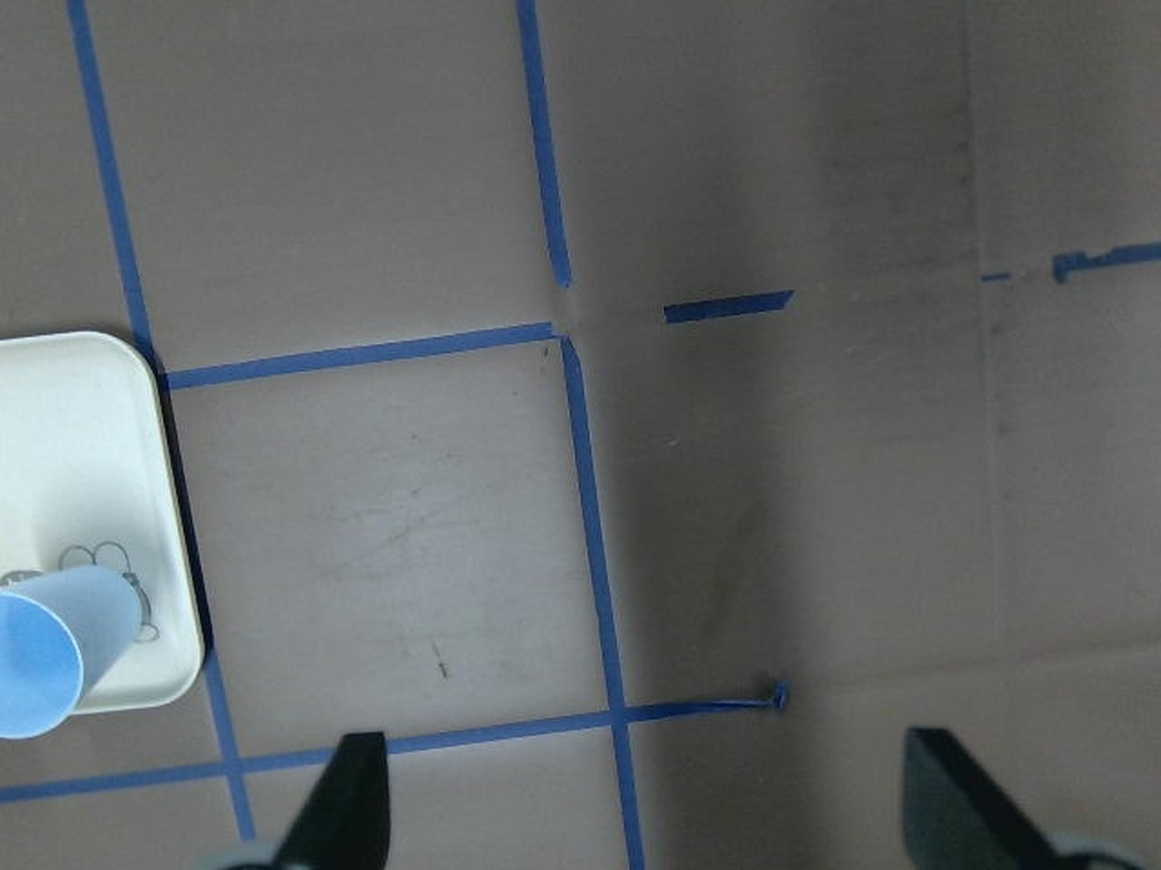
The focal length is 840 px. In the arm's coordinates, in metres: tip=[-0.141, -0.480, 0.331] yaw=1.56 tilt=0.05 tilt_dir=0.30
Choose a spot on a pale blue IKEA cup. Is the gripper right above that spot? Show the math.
Pale blue IKEA cup: pixel (69, 620)
Spot straight below the gripper: (597, 449)
Gap right in the image ~ -0.268 m
Gap up in the image ~ -0.070 m
Image right, in the arm's axes = (cos(yaw), sin(yaw)) = (cos(1.56), sin(1.56)) = (0.011, 1.000)
Image up, in the arm's axes = (-sin(yaw), cos(yaw)) = (-1.000, 0.011)
Move = gap right * image right + gap up * image up = -0.268 * (0.011, 1.000) + (-0.070) * (-1.000, 0.011) = (0.067, -0.269) m
Target = tip + move = (-0.141, -0.480) + (0.067, -0.269) = (-0.074, -0.749) m
Distance to move = sqrt(0.067**2 + (-0.269)**2) = 0.277 m
Lined up (within 0.02 m)? 0.277 >= 0.02, so no
